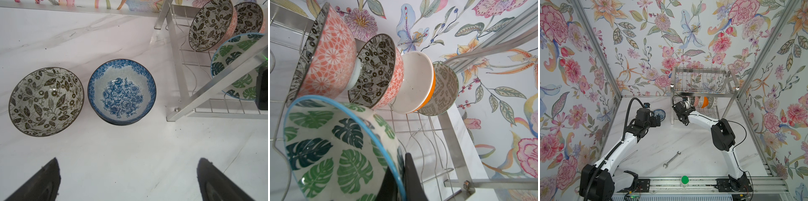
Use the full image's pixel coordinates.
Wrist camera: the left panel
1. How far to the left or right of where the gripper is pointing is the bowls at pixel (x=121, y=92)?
Left: 0.016 m.
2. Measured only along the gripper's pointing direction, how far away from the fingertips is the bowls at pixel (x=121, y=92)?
0.193 m.
